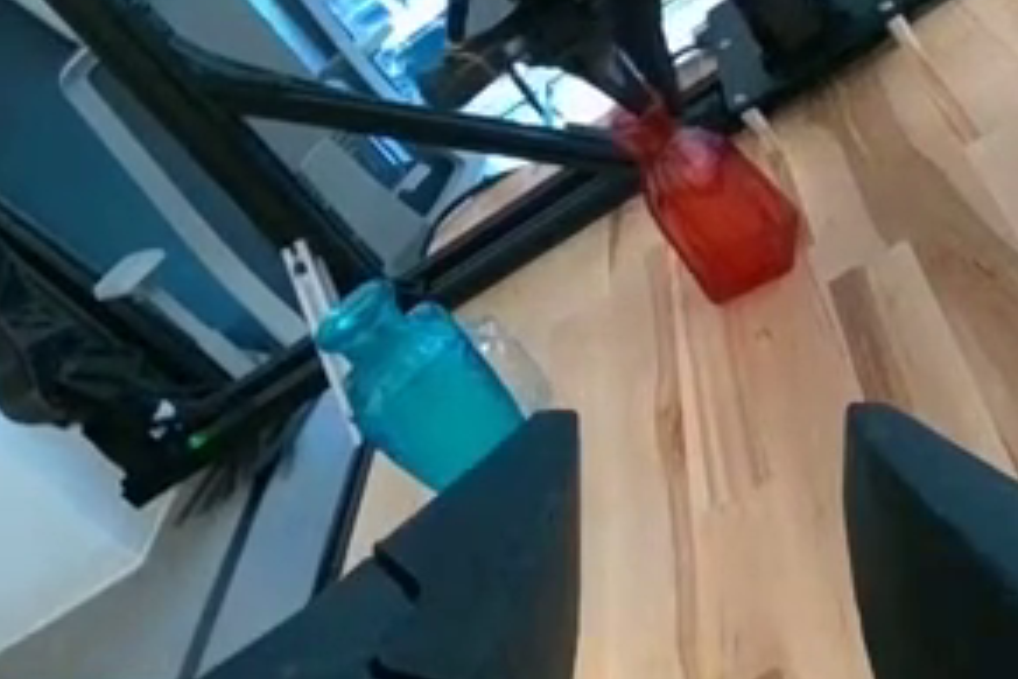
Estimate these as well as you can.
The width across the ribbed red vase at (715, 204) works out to 6 centimetres.
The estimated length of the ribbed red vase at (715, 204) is 11 centimetres.
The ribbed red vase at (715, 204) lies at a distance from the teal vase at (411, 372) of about 18 centimetres.
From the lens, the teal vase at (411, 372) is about 54 centimetres away.
